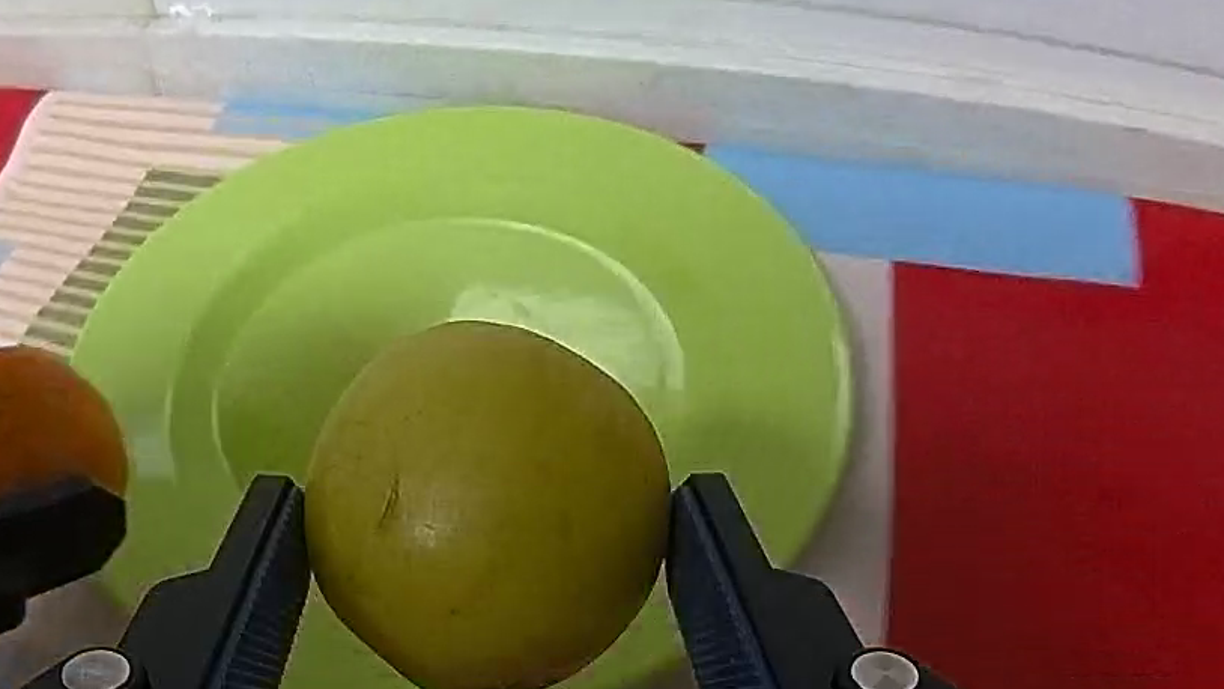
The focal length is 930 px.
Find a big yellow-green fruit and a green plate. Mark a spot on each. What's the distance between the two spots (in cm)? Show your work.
Big yellow-green fruit: at (486, 483), depth ≈ 10.1 cm
Green plate: at (603, 238), depth ≈ 28.9 cm
Gap in the image plane ≈ 4.6 cm
Depth gap = 28.9 − 10.1 = 18.8 cm
Total distance = √(gap in the image plane² + depth gap²) = √(4.6² + 18.8²) = 19.4 cm
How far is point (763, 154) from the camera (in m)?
0.309
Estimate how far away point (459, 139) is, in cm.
32.1
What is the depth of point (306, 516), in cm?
11.2
